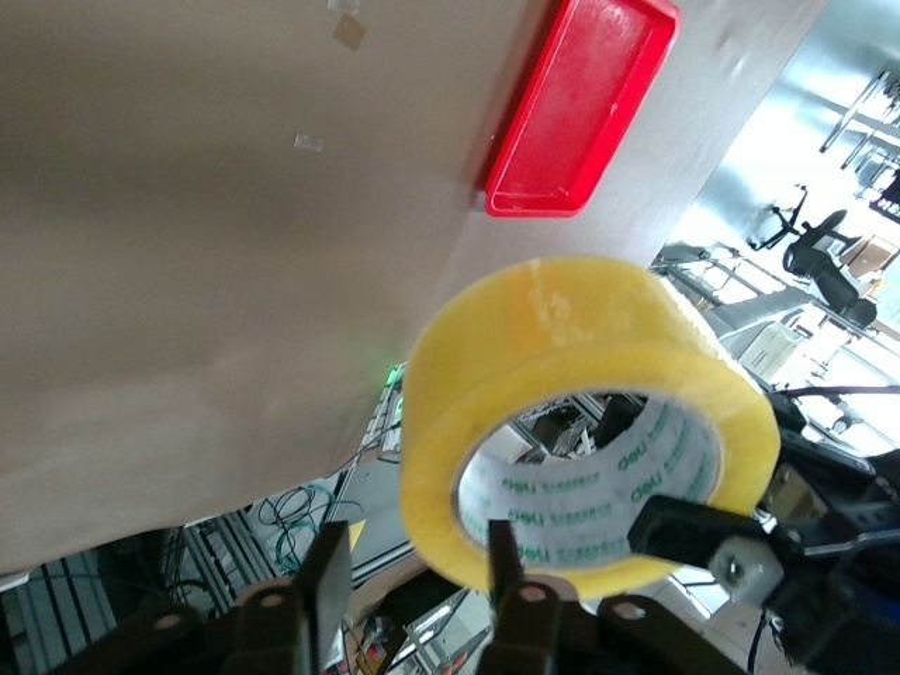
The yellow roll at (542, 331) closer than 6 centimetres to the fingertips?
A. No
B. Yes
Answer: A.
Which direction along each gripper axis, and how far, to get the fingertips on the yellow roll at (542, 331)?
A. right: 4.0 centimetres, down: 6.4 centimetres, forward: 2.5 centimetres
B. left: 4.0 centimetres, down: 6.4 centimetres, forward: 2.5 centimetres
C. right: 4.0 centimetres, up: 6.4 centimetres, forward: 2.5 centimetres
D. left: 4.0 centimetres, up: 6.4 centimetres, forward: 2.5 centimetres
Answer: C.
